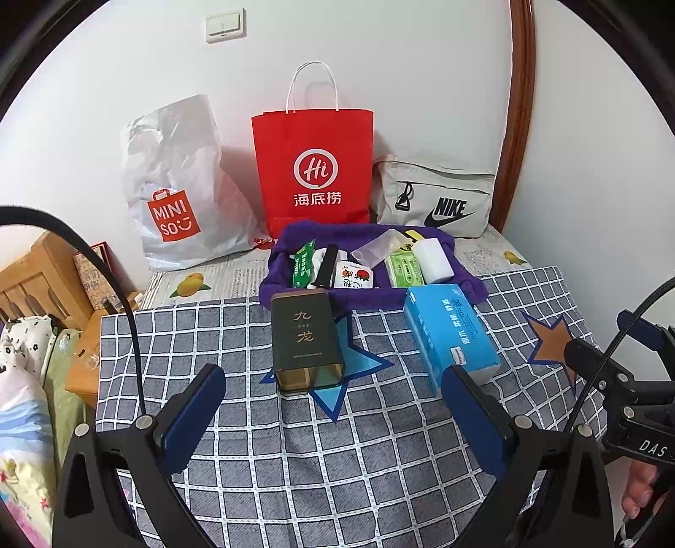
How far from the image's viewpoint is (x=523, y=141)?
1.734ft

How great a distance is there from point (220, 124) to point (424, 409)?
67.2 centimetres

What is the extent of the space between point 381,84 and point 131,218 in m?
0.625

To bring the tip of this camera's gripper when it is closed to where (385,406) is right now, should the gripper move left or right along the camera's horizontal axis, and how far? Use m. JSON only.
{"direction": "right", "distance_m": 0.064}

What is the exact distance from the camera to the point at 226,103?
432 millimetres

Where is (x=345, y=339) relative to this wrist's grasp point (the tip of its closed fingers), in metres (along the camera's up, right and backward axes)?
(-0.032, 0.018, -0.238)

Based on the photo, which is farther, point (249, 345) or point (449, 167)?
point (449, 167)

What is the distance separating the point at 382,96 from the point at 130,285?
3.087 ft

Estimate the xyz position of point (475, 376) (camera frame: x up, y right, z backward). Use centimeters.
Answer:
(-10.4, 17.6, -27.5)

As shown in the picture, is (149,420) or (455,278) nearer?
(149,420)

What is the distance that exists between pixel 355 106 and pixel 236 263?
45.7cm

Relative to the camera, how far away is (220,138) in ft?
1.595

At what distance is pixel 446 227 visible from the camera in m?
0.551

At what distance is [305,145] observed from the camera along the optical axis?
1.386 feet

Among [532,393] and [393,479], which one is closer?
[393,479]

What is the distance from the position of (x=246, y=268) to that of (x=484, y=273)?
49.1 cm

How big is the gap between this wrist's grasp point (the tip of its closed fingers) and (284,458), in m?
0.186

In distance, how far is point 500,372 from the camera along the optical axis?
315 millimetres

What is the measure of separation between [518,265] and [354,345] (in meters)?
0.463

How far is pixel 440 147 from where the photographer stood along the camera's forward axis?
1.954 feet

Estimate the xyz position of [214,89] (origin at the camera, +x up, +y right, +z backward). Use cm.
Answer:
(45.6, -26.6, -39.9)

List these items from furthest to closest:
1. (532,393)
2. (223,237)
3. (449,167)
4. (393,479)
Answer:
(449,167) > (223,237) > (532,393) > (393,479)

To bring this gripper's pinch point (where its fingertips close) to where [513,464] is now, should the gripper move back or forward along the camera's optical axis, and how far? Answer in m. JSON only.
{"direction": "back", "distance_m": 0.084}

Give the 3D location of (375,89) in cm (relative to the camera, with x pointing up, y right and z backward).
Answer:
(48.3, 10.1, -47.1)

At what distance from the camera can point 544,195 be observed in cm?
53.5

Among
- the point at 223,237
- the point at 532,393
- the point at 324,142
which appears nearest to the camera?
the point at 532,393

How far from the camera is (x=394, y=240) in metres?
0.482
